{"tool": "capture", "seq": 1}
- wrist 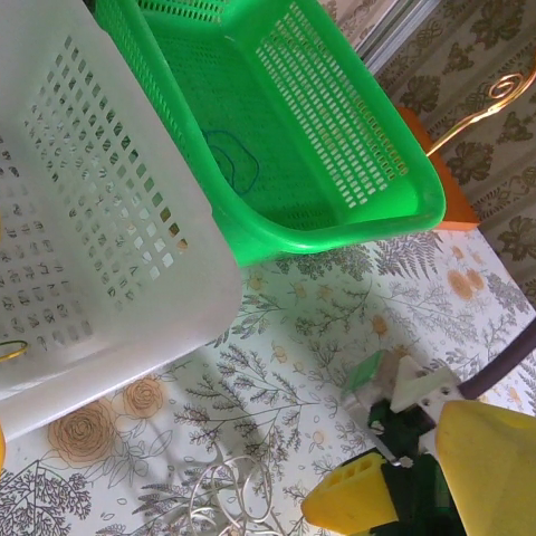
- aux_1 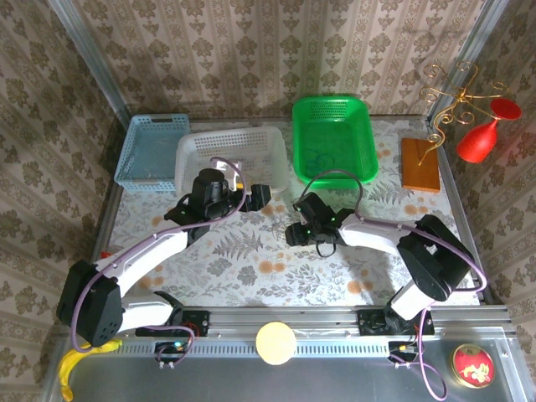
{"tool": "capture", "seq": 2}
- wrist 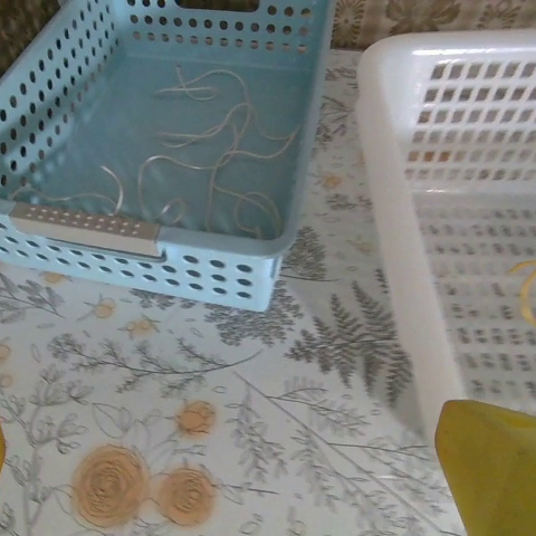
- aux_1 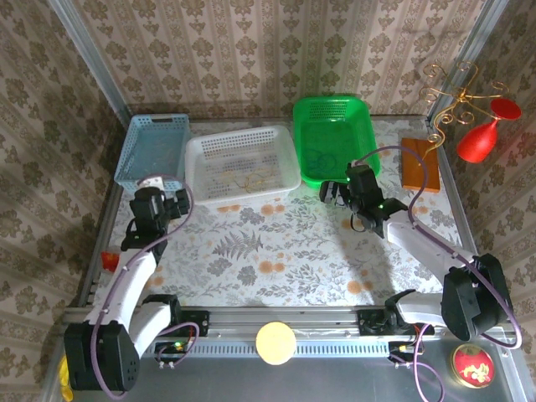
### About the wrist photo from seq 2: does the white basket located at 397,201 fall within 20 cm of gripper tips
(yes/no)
yes

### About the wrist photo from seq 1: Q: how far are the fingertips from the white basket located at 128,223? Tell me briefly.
The white basket located at 128,223 is 18.3 cm away.

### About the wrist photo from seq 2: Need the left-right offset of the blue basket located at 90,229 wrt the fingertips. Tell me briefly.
6.2 cm left.

